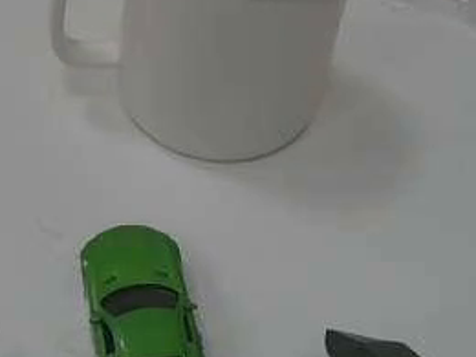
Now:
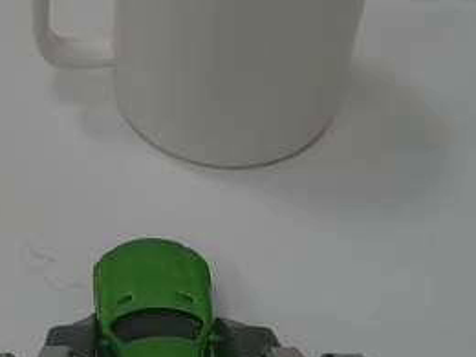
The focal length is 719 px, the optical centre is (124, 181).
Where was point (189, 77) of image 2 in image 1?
[184, 82]
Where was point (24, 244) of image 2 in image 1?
[35, 220]
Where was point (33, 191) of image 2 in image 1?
[44, 174]
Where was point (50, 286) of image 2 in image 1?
[56, 258]
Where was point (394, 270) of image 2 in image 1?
[354, 257]
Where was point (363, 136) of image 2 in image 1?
[337, 138]
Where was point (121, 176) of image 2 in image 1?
[122, 165]
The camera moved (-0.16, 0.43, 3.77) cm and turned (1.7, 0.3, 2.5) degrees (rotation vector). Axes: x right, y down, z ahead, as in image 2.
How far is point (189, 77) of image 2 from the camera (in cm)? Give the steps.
Match in image 1: (184, 82)
Lens distortion: small
With the camera's turn undone = (184, 82) rotated by (-1.7, -0.3, -2.5) degrees = (176, 101)
Disparity in y = 101 - 77 = 24 px
Pixels from centre = 101 - 181 = -80 px
Depth = (focal length · move down - pixels from centre · move ahead) / disparity = (719 · 0.43 - (-80) · 3.77) / 24 = (309.17 - (-301.6)) / 24 = 610.77 / 24 = 25.4 cm
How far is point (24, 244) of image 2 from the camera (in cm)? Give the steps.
Match in image 1: (35, 220)
Lens distortion: small
With the camera's turn undone = (35, 220) rotated by (-1.7, -0.3, -2.5) degrees = (33, 245)
Disparity in x = 33 - 24 = 9 px, too small to triangulate
Depth by eye ≈ 25.1 cm
